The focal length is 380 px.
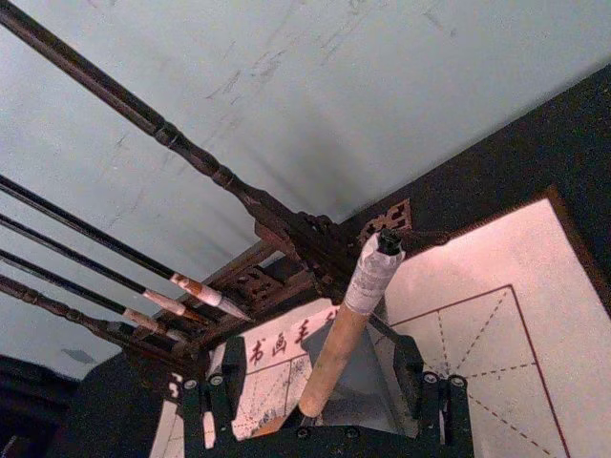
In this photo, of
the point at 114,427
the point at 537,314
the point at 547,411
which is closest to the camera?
the point at 547,411

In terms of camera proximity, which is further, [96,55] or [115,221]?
[115,221]

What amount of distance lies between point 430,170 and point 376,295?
0.809 ft

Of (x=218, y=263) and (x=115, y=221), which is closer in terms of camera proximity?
(x=115, y=221)

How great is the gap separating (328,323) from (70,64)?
7.93 inches

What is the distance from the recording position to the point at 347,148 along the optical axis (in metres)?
0.348

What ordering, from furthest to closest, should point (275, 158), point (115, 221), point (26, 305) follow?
1. point (26, 305)
2. point (115, 221)
3. point (275, 158)

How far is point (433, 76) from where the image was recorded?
292 mm

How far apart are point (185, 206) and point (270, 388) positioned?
0.711 feet

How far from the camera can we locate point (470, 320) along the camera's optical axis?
239 millimetres

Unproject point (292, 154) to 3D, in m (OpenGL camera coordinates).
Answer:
(-0.010, 0.072, -0.359)

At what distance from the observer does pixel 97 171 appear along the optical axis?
0.396 meters

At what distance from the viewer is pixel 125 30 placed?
28.3 centimetres

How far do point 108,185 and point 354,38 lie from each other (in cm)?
30.1

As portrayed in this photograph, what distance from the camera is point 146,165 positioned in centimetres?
38.5

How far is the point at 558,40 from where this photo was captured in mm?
265

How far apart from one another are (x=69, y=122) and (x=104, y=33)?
107 millimetres

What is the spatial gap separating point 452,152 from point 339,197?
0.118 m

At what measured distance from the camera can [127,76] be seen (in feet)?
1.022

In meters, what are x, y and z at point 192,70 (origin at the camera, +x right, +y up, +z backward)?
(-0.090, 0.129, -0.303)

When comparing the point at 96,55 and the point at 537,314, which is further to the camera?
the point at 96,55

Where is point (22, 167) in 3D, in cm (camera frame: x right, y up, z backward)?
(-30.2, 6.7, -40.1)

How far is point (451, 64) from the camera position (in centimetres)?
28.3
